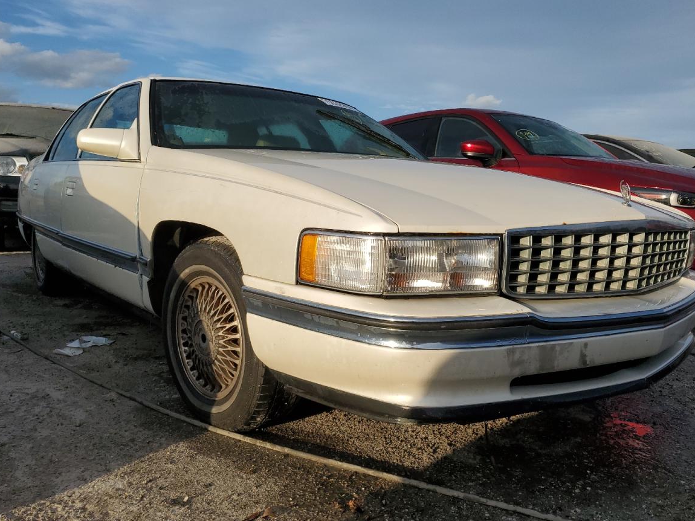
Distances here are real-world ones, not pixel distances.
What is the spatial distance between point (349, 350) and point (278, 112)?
1893 millimetres

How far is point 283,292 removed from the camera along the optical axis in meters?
2.03

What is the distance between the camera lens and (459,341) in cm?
184

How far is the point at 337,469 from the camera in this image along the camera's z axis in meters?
2.24

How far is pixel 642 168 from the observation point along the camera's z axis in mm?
4661

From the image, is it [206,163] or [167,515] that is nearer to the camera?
[167,515]

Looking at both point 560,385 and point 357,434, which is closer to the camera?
point 560,385

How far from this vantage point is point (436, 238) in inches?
76.0

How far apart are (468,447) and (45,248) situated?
3.26 metres

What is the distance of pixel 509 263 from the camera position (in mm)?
2016

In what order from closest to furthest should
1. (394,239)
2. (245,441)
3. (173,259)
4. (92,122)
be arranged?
1. (394,239)
2. (245,441)
3. (173,259)
4. (92,122)

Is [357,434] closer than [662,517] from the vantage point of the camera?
No

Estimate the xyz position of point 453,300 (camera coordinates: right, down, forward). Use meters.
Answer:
(0.32, 0.12, 1.94)

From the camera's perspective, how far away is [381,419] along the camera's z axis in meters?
1.93

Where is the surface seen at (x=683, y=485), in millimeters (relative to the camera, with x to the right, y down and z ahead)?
(1158, 775, 2216)

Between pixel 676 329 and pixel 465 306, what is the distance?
0.97 metres

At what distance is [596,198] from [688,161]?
668 centimetres

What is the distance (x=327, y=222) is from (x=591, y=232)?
93cm

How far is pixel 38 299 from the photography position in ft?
15.5

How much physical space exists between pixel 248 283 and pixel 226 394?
536mm

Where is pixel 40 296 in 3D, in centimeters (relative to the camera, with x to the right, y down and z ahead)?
(-233, 27, 483)

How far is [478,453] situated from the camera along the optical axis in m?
2.41

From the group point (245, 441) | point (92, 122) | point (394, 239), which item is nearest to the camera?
point (394, 239)
